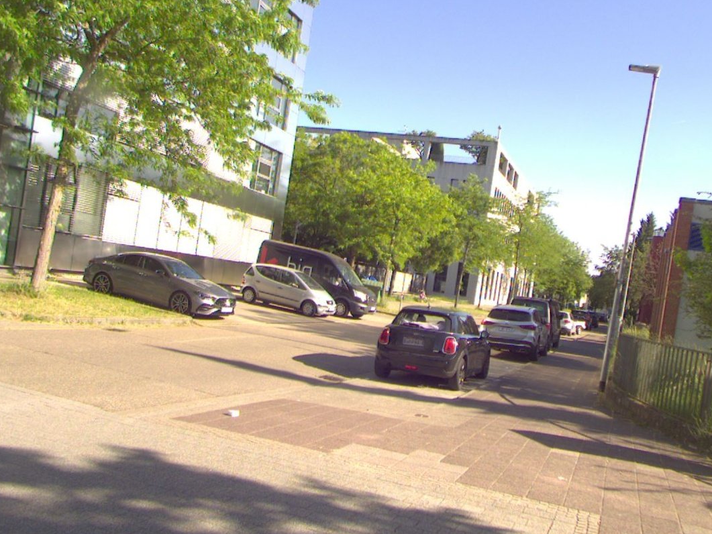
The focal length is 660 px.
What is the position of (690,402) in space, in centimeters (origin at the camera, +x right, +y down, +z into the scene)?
(524, 204, 1009)

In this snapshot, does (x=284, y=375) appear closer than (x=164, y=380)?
No

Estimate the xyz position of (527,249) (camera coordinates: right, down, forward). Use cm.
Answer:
(1967, -185, 7516)

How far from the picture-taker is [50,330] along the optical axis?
495 inches

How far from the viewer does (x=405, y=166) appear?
34.2 metres

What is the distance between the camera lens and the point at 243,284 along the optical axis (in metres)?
26.1

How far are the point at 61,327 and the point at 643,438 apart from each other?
10.6 meters

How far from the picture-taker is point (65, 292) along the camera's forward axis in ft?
57.4

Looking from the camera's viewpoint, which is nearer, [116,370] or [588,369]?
[116,370]

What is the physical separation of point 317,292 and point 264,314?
9.90ft

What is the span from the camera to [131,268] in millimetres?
18952

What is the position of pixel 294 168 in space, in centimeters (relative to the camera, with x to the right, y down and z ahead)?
(-393, -615, 4333)

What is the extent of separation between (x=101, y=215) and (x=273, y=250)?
7400 millimetres

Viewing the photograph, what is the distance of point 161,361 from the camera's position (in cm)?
1056

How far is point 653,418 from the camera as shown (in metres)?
10.1

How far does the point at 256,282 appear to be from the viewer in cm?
2582

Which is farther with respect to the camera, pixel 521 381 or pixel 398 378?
pixel 521 381

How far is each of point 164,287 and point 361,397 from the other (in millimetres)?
10028

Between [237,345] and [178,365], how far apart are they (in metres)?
3.61

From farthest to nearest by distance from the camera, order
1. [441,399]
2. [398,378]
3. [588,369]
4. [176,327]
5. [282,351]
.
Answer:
1. [588,369]
2. [176,327]
3. [282,351]
4. [398,378]
5. [441,399]

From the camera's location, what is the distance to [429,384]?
41.6 feet

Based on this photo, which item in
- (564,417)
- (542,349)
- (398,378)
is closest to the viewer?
(564,417)

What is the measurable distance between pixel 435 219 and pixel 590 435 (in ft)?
92.4
